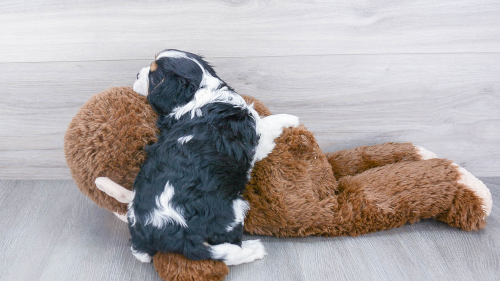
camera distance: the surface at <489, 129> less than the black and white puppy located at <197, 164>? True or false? False
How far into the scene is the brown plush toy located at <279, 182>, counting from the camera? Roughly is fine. 69 cm
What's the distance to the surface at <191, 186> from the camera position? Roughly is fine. 61 cm
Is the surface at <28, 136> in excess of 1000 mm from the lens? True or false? False
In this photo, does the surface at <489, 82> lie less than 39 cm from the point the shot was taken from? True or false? False
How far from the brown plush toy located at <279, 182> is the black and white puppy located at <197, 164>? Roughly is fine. 13 cm
